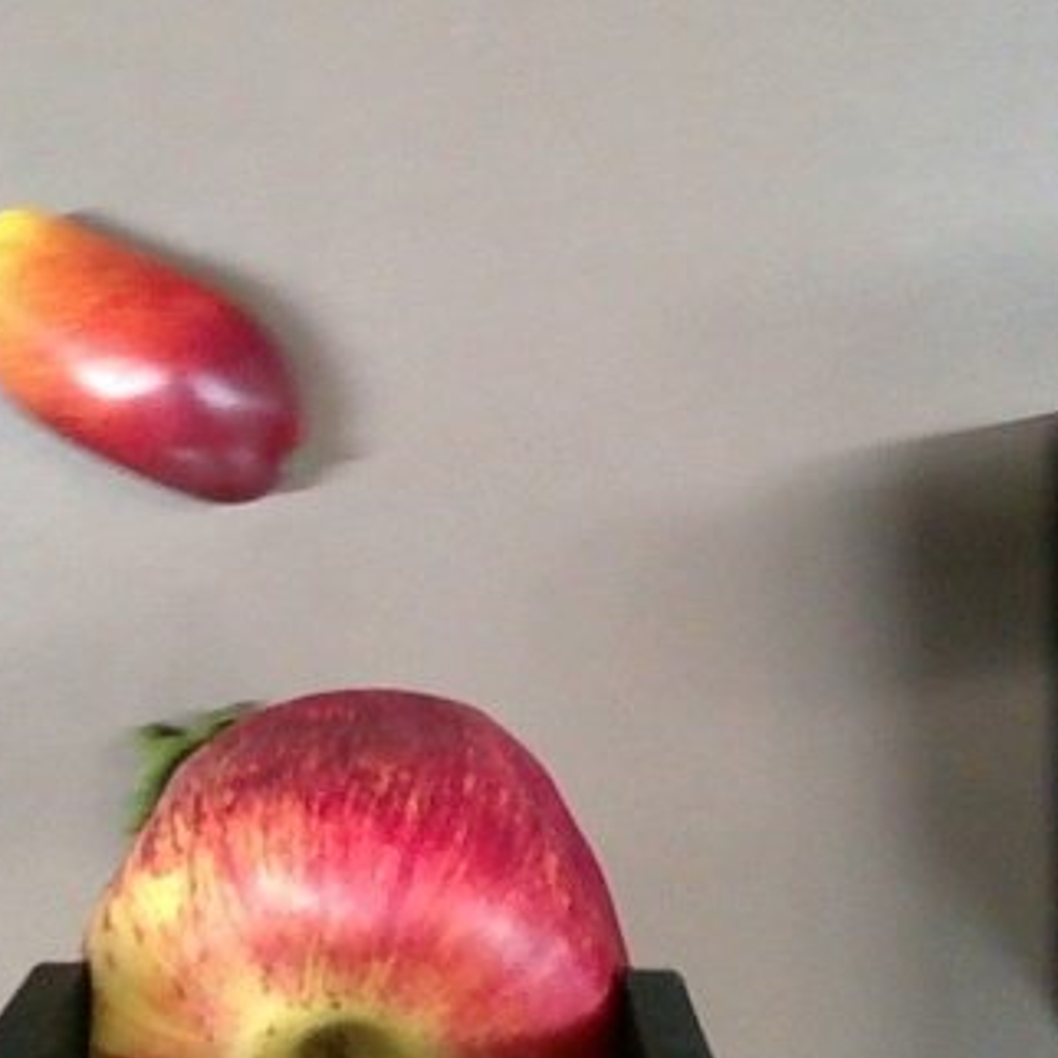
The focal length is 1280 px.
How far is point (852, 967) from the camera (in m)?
0.457
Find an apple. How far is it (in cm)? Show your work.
Location: (359, 895)
Edge pixels: (93, 993), (616, 993)
Span in the image = 616 - 93 = 523 px
True span ≈ 6.2 cm
Depth = focal length · true span / span in the image = 1280 · 6.2 / 523 = 15.2 cm
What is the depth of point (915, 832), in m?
0.446
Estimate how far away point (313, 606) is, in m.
0.445
